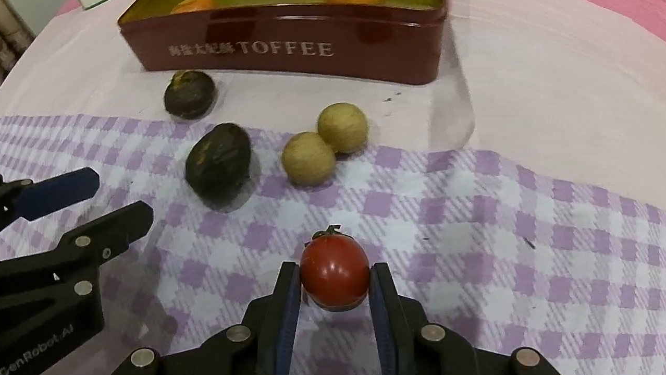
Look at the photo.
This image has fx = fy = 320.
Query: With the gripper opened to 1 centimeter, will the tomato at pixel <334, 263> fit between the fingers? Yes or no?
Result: No.
